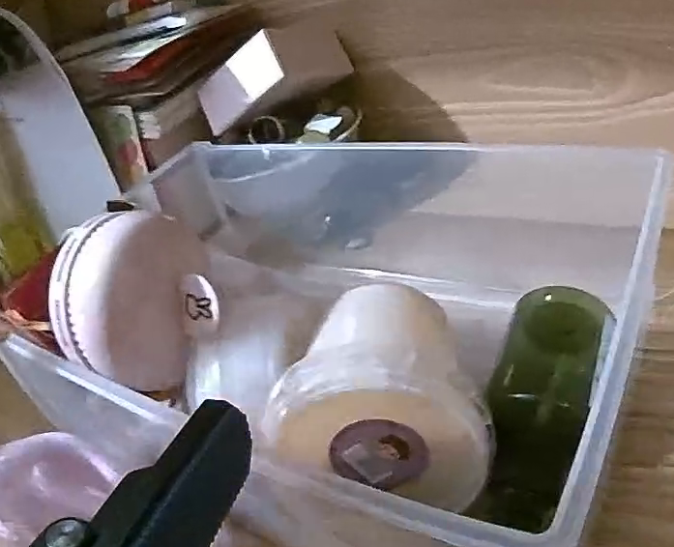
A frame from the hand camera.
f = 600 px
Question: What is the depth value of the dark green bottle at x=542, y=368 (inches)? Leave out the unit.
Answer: 7.0

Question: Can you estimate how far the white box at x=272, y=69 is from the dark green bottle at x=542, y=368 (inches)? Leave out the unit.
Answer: 9.2

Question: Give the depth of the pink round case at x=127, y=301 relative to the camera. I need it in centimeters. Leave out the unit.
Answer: 18.3

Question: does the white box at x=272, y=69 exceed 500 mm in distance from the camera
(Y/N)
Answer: N

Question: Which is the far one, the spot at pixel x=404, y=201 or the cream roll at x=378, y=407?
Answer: spot at pixel x=404, y=201

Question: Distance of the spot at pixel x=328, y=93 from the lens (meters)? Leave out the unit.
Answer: 0.376

